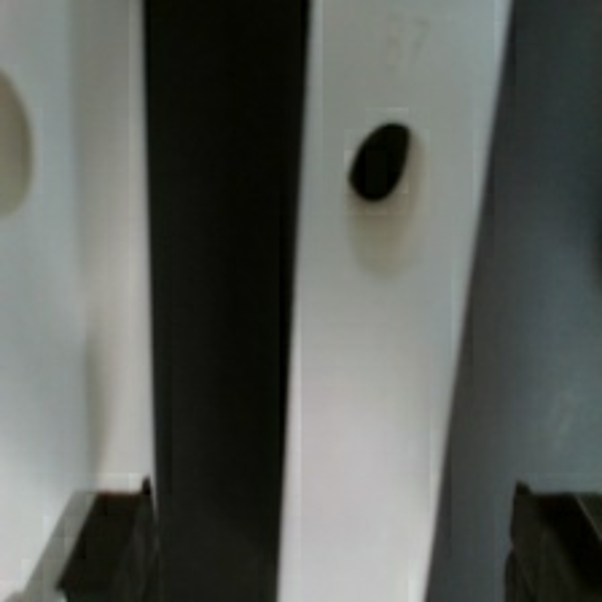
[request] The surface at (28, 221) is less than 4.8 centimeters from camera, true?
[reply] No
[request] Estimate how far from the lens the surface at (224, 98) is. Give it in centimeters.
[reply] 10.1 centimeters
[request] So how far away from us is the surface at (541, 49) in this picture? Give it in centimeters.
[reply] 9.4 centimeters
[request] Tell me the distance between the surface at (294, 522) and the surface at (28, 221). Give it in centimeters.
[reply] 6.0 centimeters
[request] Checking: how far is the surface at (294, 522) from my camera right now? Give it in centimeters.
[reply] 8.7 centimeters
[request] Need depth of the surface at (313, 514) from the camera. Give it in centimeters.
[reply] 8.6 centimeters
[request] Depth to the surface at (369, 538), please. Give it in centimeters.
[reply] 8.7 centimeters
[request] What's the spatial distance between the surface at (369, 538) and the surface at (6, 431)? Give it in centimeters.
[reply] 7.7 centimeters
